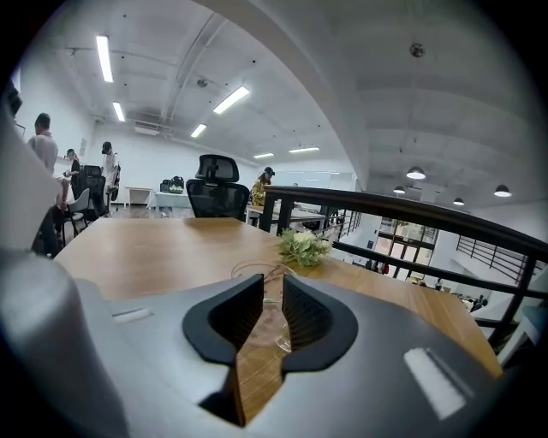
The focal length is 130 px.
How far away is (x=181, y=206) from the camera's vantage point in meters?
2.463

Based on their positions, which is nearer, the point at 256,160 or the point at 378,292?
the point at 378,292

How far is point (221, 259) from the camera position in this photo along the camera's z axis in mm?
345

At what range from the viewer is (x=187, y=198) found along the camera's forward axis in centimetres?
254.7

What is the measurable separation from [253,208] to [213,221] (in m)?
1.326

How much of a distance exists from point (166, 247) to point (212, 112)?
17.270ft

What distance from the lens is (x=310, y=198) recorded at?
65.0 centimetres

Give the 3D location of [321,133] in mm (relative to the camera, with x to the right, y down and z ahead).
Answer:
(1918, -3262, 4496)

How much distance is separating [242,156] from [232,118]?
6.988 feet

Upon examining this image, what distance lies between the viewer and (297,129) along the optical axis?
4.397 metres

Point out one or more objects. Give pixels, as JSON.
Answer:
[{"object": "glass cup", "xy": [272, 317]}]

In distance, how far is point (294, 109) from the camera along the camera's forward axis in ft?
10.821

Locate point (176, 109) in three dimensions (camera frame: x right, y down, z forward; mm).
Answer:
(-3438, -3756, 3163)

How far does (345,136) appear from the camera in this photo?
1.926 metres

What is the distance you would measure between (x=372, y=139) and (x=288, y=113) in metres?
3.094

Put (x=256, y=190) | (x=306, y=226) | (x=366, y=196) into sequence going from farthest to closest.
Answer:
(x=306, y=226), (x=256, y=190), (x=366, y=196)

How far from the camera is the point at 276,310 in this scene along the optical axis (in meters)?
0.197

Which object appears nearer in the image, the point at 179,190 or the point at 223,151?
the point at 179,190
